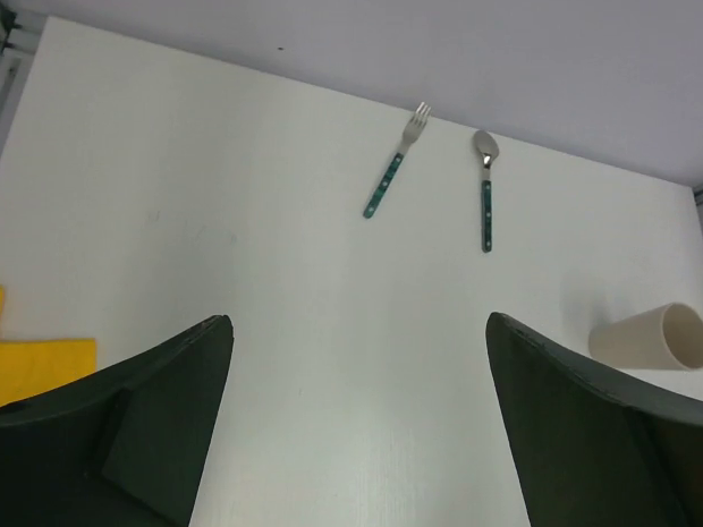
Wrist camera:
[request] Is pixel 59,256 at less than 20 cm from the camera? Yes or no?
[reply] No.
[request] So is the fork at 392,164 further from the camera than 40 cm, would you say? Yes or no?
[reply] Yes.
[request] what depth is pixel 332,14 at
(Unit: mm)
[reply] Close to 535 mm.
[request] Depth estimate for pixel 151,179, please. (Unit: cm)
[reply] It's 53.0 cm away.
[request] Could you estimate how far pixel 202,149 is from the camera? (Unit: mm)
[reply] Approximately 561 mm.
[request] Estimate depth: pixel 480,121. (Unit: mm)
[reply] About 714 mm.
